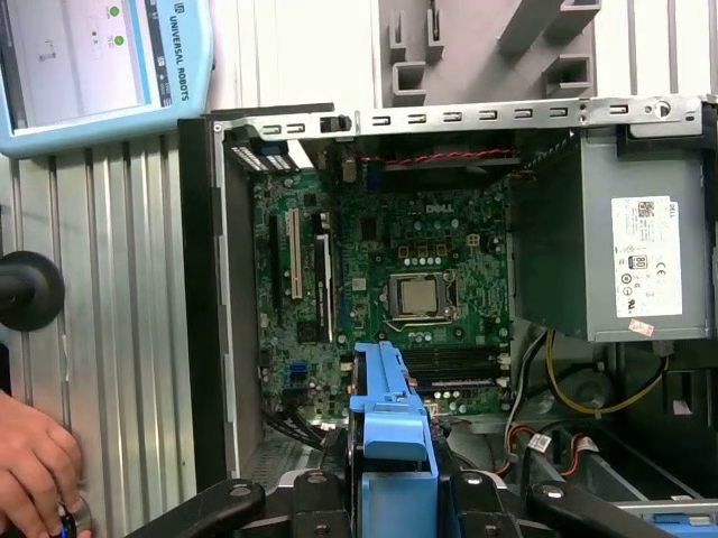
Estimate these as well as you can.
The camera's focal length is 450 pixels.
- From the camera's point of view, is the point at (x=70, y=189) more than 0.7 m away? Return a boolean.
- false
